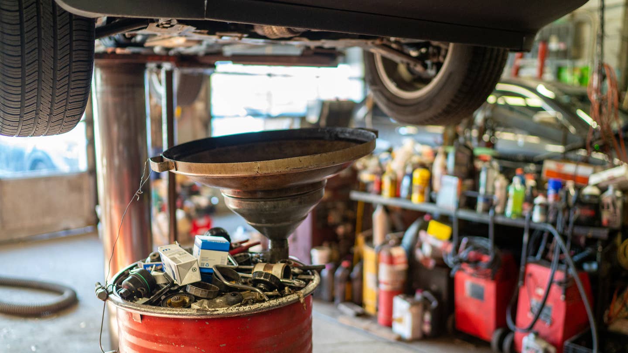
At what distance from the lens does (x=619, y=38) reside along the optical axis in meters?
7.50

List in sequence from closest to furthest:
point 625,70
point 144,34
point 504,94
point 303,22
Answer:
point 303,22, point 144,34, point 504,94, point 625,70

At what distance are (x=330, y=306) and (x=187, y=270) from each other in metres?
2.85

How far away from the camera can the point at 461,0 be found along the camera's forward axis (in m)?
1.50

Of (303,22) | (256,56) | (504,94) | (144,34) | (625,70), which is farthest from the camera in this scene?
(625,70)

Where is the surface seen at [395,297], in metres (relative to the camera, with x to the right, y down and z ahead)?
(0.61, 0.90, 3.61)

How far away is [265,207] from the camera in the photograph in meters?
1.61

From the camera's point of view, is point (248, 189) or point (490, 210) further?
point (490, 210)

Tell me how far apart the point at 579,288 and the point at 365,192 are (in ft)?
6.11

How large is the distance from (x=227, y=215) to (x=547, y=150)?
14.5 feet

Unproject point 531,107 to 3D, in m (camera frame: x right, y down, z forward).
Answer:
(2.04, -0.65, 4.54)

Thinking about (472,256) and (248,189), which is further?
(472,256)

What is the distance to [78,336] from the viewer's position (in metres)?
3.49

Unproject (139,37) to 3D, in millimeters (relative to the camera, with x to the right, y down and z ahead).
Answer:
(-893, -714, 2492)

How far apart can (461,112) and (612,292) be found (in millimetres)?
1879

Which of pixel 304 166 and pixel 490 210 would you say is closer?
pixel 304 166

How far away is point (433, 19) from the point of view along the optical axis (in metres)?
1.59

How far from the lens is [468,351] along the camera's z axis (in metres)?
3.34

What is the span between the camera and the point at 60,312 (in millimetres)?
3875

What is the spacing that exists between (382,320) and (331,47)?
81.9 inches

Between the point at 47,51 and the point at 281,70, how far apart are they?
22.7 ft

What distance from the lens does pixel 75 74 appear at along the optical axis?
1469mm

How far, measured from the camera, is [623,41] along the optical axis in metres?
7.56
